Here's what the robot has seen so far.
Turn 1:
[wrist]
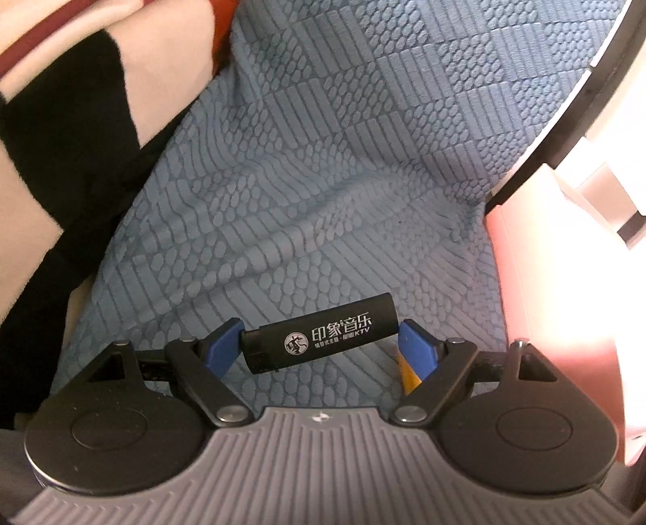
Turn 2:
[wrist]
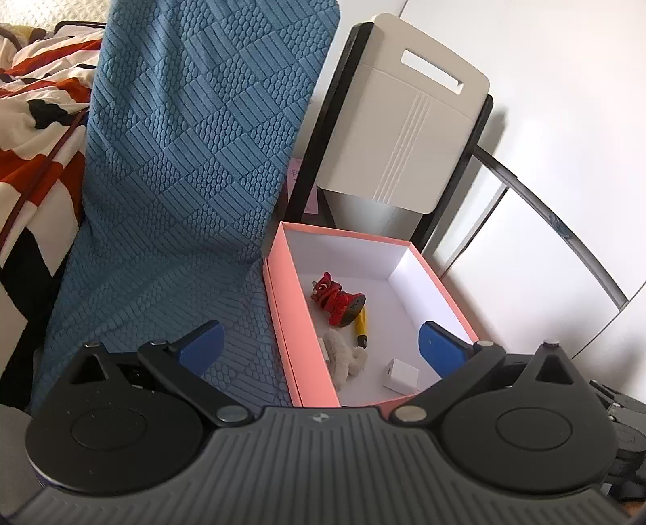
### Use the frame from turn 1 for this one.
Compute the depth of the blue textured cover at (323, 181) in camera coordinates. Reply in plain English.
Seen from the camera, the blue textured cover at (323, 181) lies at a depth of 26.3 cm.

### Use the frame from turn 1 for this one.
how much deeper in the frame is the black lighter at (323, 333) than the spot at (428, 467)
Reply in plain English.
Taking the spot at (428, 467) as the reference, the black lighter at (323, 333) is farther away by 8.5 cm.

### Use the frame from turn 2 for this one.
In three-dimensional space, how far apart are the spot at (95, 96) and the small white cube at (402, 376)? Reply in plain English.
Between the spot at (95, 96) and the small white cube at (402, 376), the distance is 70.5 cm.

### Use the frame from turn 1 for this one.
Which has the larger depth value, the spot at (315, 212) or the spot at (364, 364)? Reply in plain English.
Of the pair the spot at (315, 212) and the spot at (364, 364), the one farther out is the spot at (315, 212).

